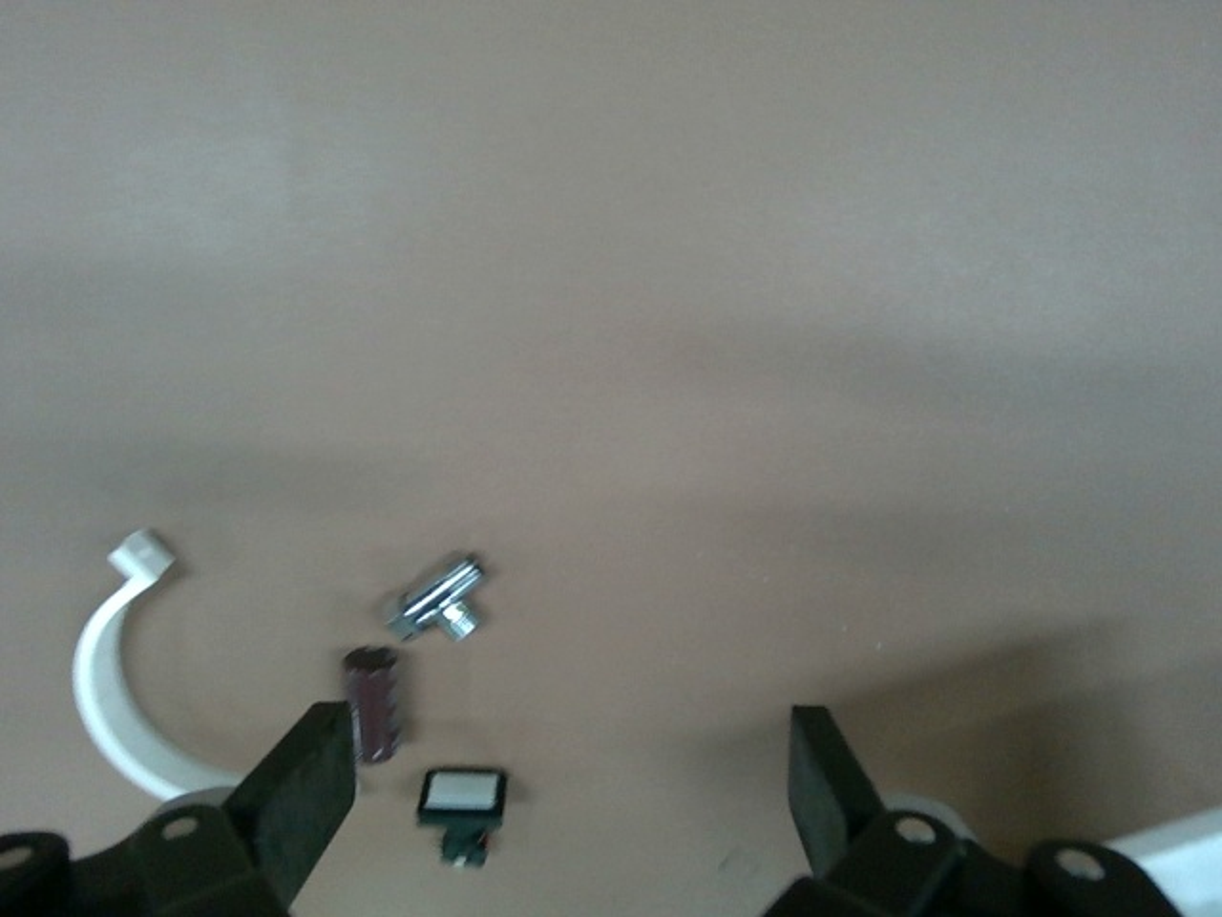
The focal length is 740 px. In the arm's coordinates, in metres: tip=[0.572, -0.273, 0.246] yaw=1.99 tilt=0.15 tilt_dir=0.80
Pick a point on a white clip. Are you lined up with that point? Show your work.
White clip: at (117, 700)
Going straight down, the gripper lands at: (572, 477)
Gap right in the picture ≈ -0.269 m
Gap up in the picture ≈ -0.124 m
Picture right, in the arm's axes = (cos(yaw), sin(yaw)) = (cos(1.99), sin(1.99)) = (-0.407, 0.913)
Picture up, in the arm's axes = (-sin(yaw), cos(yaw)) = (-0.913, -0.407)
Move = gap right × picture right + gap up × picture up = -0.269 × (-0.407, 0.913) + (-0.124) × (-0.913, -0.407) = (0.223, -0.195) m
New position = tip + move = (0.572, -0.273) + (0.223, -0.195) = (0.795, -0.468) m
Distance to move = √(0.223² + (-0.195)²) = 0.296 m
Lined up (within 0.02 m)? 0.296 ≥ 0.02, so no
